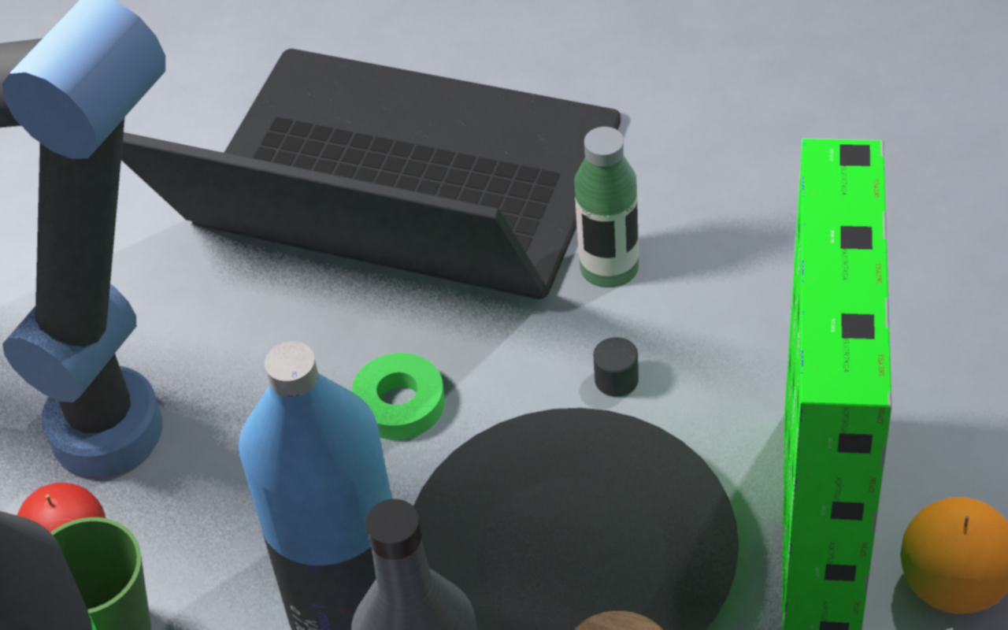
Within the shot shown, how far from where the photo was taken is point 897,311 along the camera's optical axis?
5.149ft

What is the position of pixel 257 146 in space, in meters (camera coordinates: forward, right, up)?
(1.722, -0.215, 0.147)

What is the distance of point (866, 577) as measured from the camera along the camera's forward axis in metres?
1.28

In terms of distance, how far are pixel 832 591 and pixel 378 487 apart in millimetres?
307

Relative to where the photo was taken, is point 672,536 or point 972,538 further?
point 672,536

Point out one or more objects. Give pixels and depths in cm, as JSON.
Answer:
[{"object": "cup", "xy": [106, 572], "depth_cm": 142.0}]

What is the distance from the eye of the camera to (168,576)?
145.7cm

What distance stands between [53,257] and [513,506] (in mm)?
387

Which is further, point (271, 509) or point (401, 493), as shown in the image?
point (401, 493)

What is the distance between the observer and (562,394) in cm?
154.0

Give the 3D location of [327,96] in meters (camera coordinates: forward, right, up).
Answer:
(1.755, -0.156, 0.194)

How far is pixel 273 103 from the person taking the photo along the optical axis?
69.07 inches

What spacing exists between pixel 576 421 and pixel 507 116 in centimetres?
34.5

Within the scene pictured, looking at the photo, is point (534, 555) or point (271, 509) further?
point (534, 555)

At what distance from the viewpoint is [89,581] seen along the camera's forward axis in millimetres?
1422

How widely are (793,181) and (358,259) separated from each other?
0.37 meters

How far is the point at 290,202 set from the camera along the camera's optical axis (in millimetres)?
1524

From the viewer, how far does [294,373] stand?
1172 mm
